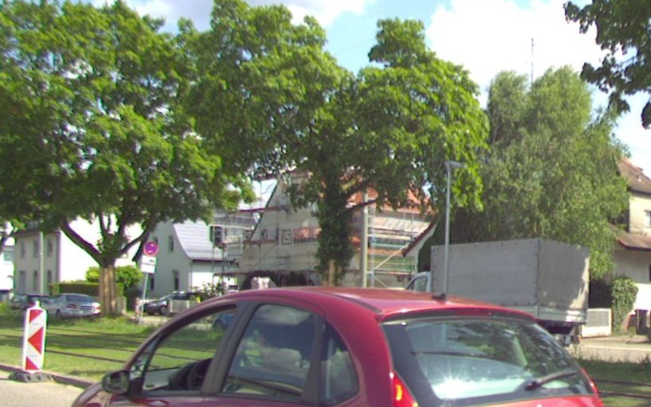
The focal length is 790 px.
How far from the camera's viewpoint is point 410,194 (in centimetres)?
2250

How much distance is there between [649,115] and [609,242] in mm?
12534

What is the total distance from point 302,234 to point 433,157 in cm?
2725

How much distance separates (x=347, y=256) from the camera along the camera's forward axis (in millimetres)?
24953

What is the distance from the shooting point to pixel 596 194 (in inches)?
1089

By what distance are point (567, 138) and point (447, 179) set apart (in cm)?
846

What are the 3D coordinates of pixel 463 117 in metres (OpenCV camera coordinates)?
(4.03, -2.44, 23.02)

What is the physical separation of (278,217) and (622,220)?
24.9 metres

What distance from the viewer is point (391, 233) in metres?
47.4

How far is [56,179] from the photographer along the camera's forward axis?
37644mm

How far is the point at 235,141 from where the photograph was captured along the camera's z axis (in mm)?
23854

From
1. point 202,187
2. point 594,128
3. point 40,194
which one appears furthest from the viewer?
point 202,187

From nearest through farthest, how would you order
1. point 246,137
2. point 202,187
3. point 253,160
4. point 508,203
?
point 246,137 < point 253,160 < point 508,203 < point 202,187

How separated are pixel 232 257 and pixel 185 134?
15.3m

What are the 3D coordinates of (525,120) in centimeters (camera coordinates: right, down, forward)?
(748, -308, 2937)

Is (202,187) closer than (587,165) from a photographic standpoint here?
No

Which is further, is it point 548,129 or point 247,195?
point 247,195

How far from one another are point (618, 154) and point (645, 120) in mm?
11594

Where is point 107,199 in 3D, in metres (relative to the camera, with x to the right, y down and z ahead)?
(-8.75, -0.06, 35.46)

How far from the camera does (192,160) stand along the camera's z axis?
3640 cm

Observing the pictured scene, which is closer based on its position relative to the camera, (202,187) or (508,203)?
(508,203)

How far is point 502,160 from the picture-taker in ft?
103

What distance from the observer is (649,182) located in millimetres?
36477
